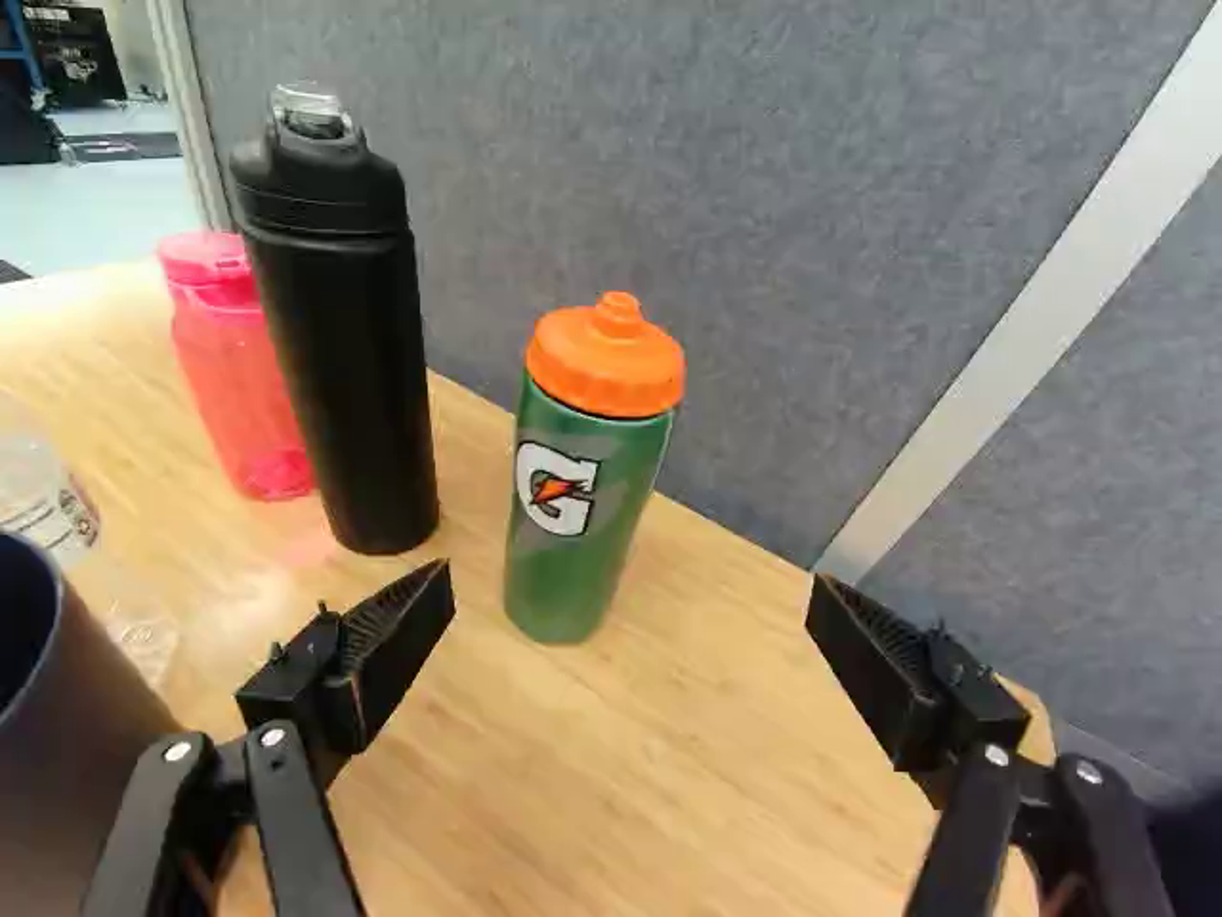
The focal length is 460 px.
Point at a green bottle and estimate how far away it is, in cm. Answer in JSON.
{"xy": [587, 501], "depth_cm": 21.2}
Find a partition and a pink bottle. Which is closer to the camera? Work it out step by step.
Partition: at (726, 230), depth ≈ 32.7 cm
Pink bottle: at (239, 373), depth ≈ 26.9 cm
Depths: 26.9 < 32.7
Answer: pink bottle
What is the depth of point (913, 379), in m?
0.318
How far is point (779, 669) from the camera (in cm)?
32.4
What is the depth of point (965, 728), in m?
0.107
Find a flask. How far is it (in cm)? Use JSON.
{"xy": [346, 365], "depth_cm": 22.9}
